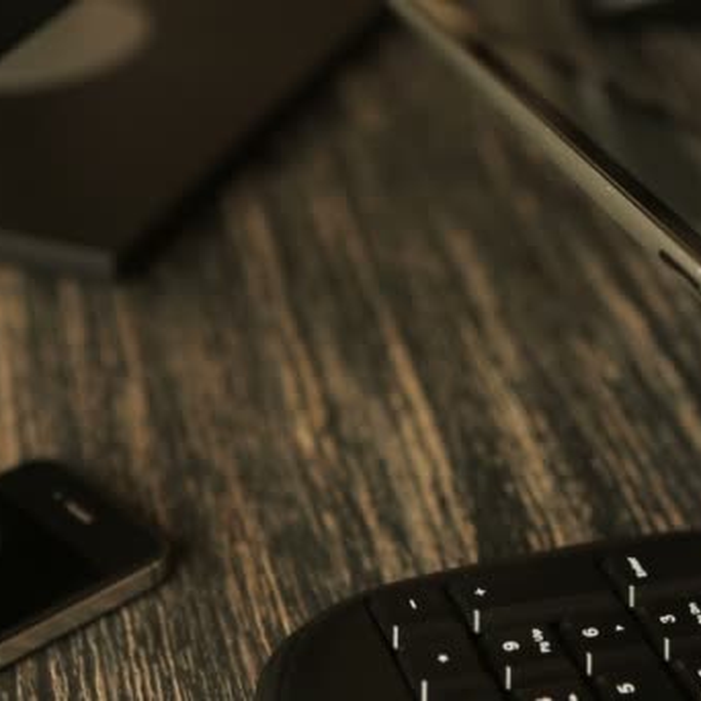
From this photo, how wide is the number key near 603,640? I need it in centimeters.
1.7
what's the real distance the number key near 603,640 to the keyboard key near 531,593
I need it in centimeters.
2.1
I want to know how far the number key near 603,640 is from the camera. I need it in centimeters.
40.3
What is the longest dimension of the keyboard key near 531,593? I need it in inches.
1.3
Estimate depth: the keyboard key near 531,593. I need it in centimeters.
41.6
